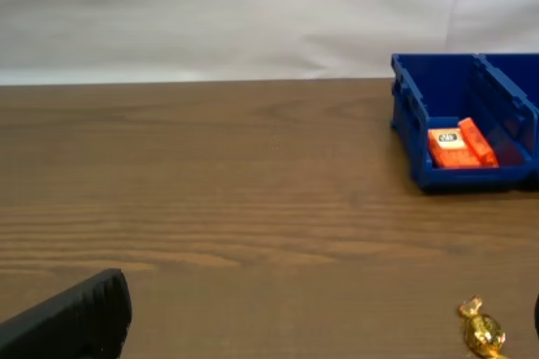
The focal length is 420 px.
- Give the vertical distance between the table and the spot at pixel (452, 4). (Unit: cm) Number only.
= 10.9
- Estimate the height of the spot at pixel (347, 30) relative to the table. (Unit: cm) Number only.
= 7.4
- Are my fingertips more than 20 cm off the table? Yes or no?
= No
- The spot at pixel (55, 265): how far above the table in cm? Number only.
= 0.0
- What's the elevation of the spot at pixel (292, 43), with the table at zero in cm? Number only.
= 5.4
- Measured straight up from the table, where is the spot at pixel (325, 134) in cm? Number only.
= 0.0
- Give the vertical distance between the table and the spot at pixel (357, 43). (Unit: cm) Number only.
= 5.5
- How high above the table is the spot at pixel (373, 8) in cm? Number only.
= 10.5
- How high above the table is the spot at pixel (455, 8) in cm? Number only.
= 10.4
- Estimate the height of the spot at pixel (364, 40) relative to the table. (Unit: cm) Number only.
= 6.0
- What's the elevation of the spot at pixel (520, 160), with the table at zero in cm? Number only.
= 3.9
